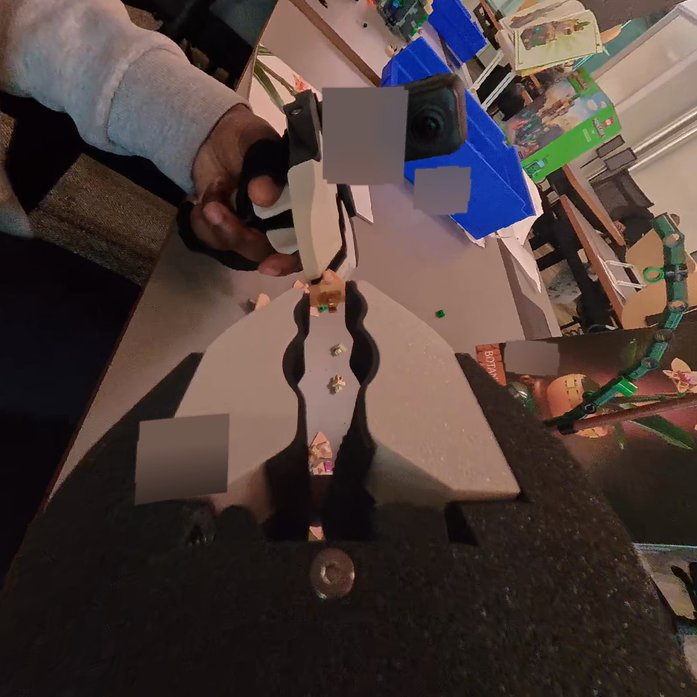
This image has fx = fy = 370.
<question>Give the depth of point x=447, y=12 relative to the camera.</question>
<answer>1272mm</answer>
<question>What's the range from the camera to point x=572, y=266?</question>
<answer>2072mm</answer>
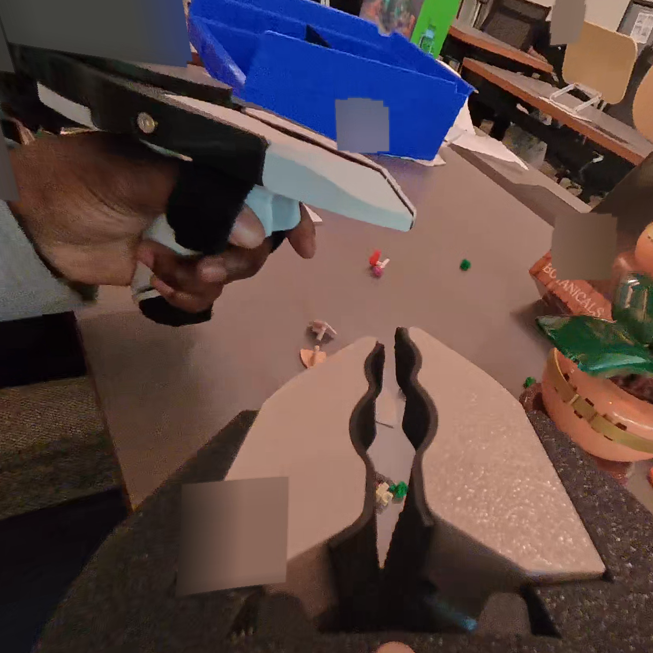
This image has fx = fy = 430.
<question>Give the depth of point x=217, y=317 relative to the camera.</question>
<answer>283mm</answer>
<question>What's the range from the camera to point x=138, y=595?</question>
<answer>62mm</answer>
